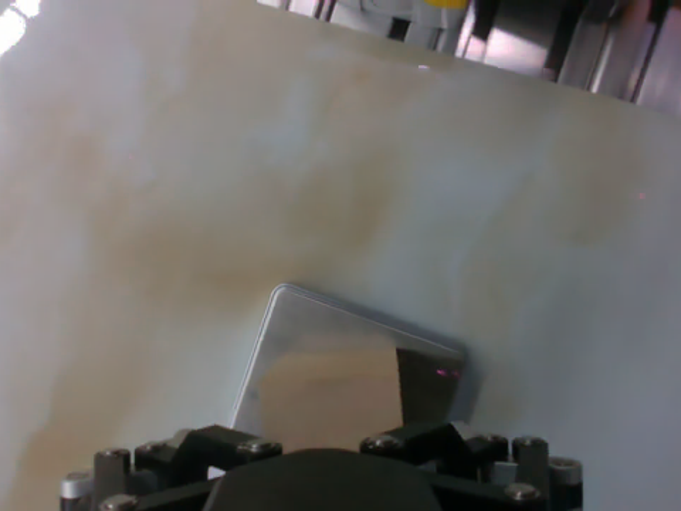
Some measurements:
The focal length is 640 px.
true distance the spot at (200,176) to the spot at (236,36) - 76 millimetres
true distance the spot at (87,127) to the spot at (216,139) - 70 millimetres
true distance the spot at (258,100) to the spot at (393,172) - 80 millimetres
